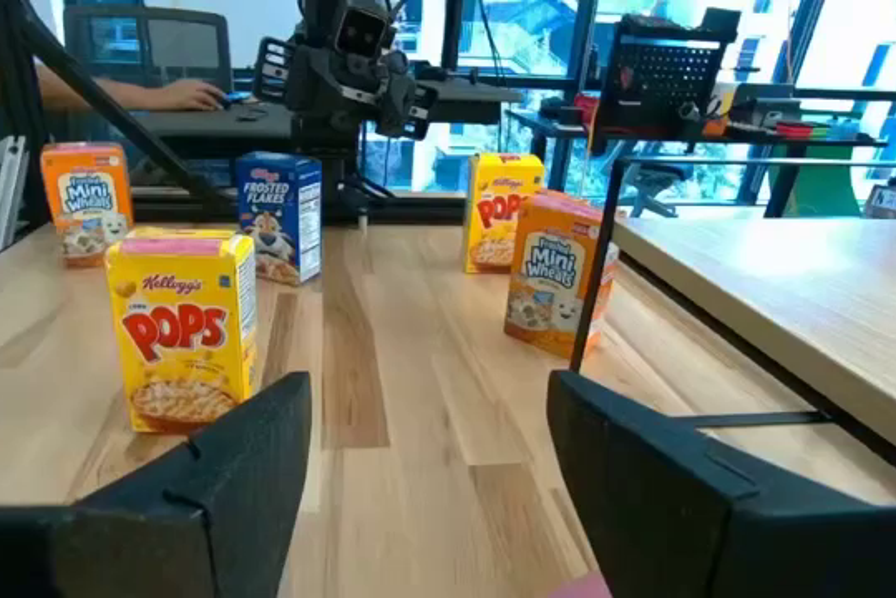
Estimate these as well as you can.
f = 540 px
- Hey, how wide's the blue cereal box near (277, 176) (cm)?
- Approx. 8.1 centimetres.
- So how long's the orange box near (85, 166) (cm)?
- Approx. 12.6 centimetres.
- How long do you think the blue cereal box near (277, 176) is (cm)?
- Approx. 12.8 centimetres.
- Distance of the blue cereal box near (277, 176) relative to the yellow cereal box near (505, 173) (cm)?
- Approx. 23.0 centimetres.
